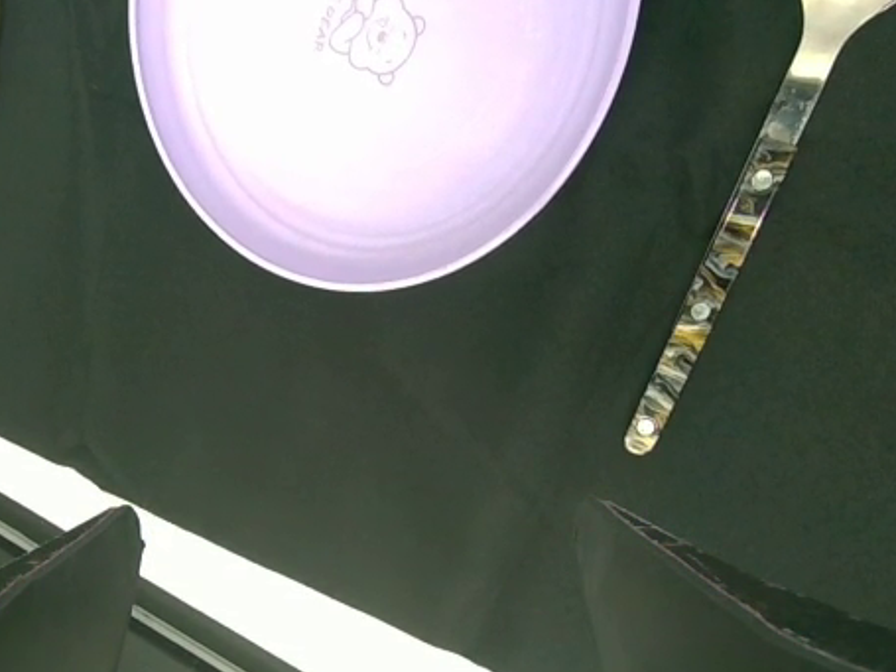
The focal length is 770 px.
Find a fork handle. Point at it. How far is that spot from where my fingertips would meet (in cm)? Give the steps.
Where the fingertips would meet: pixel (355, 523), depth ≈ 14.9 cm
Fork handle: pixel (774, 150), depth ≈ 24.7 cm
Forward = object depth - fingertip depth = 24.7 - 14.9 = 9.8 cm
Right of the fingertips ≈ 13.5 cm
Down from the fingertips ≈ -10.9 cm
Straight-line distance = √(forward² + right² + down²) = √(9.8² + 13.5² + (-10.9)²) = 19.9 cm
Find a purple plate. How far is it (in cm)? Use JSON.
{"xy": [367, 115], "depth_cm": 30.3}
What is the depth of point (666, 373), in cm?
28.0
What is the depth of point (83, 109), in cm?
36.5
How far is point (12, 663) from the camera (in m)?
0.097
